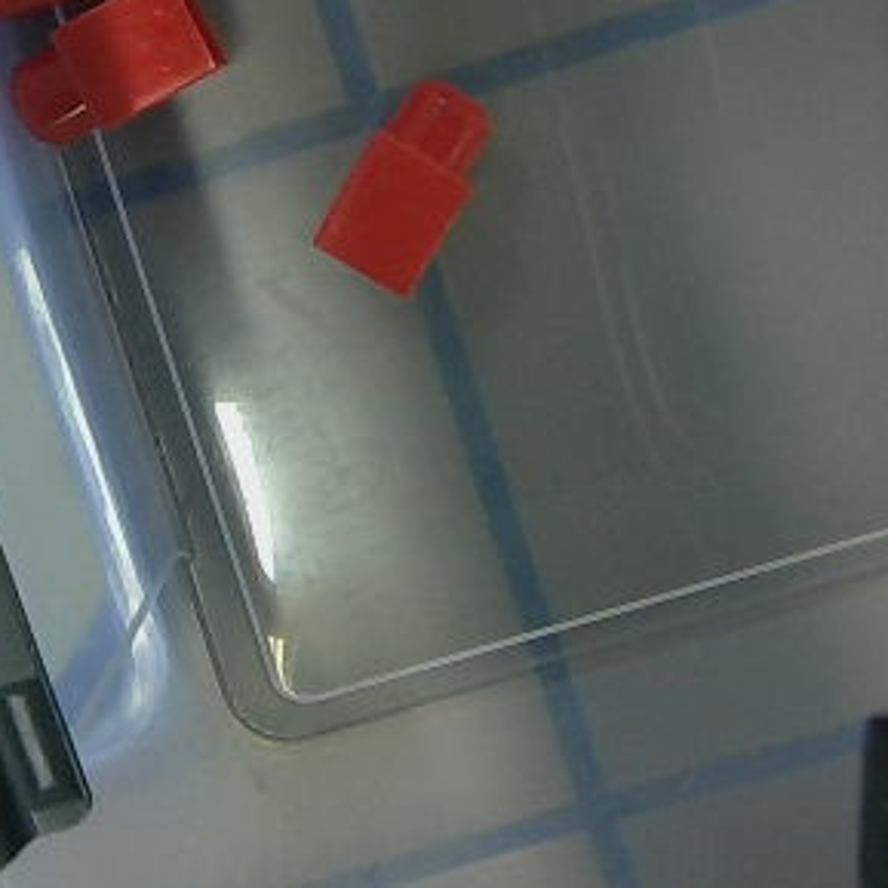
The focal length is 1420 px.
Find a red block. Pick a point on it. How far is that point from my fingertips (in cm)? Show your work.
Where the fingertips would meet: pixel (419, 756), depth ~ 16.0 cm
Red block: pixel (407, 192), depth ~ 38.9 cm
Ahead = object depth - fingertip depth = 38.9 - 16.0 = 22.9 cm
Right of the fingertips ~ 1.4 cm
Down from the fingertips ~ -7.2 cm
Straight-line distance = sqrt(ahead**2 + right**2 + down**2) = sqrt(22.9**2 + 1.4**2 + (-7.2)**2) = 24.0 cm
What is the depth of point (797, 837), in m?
0.456
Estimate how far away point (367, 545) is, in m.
0.444
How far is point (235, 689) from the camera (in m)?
0.451
